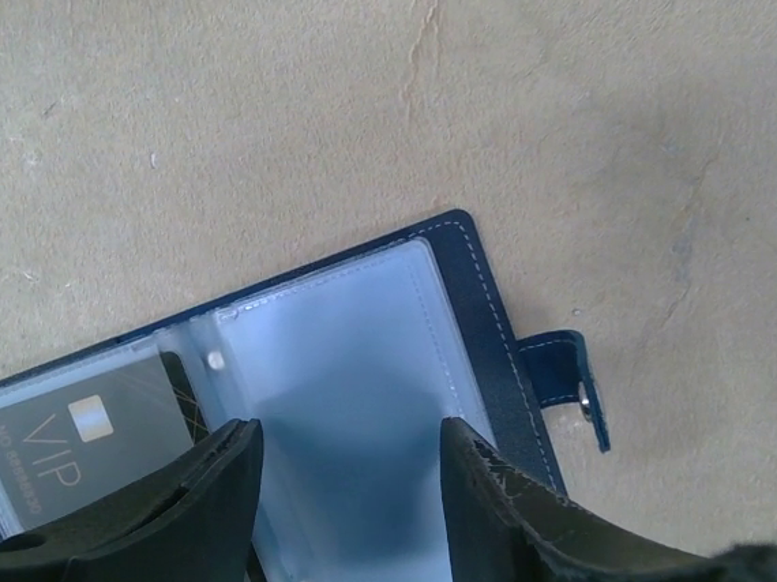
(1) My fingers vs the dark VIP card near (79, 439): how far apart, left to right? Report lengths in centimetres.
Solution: 7.0cm left
